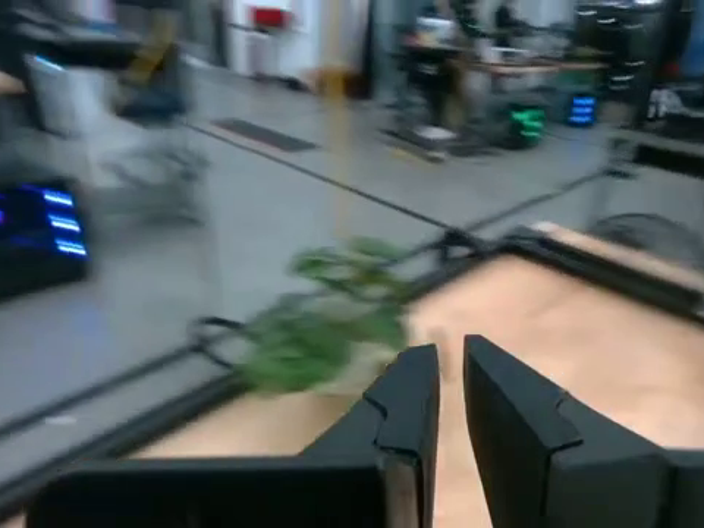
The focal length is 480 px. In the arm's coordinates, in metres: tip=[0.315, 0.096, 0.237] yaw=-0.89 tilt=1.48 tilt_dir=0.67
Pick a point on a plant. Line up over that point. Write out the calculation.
Plant: pixel (324, 317)
Where the gripper would land: below the picture
Error right in the picture ≈ -0.054 m
Error up in the picture ≈ 0.233 m
Picture right, in the arm's axes = (cos(yaw), sin(yaw)) = (cos(-0.89), sin(-0.89)) = (0.629, -0.777)
Picture up, in the arm's axes = (-sin(yaw), cos(yaw)) = (0.777, 0.629)
Move = error right × picture right + error up × picture up = -0.054 × (0.629, -0.777) + 0.233 × (0.777, 0.629) = (0.147, 0.189) m
New position = tip + move = (0.315, 0.096) + (0.147, 0.189) = (0.462, 0.285) m
Distance to move = √(0.147² + 0.189²) = 0.239 m
Lined up to begin with (within 0.02 m)? 0.239 ≥ 0.02, so no
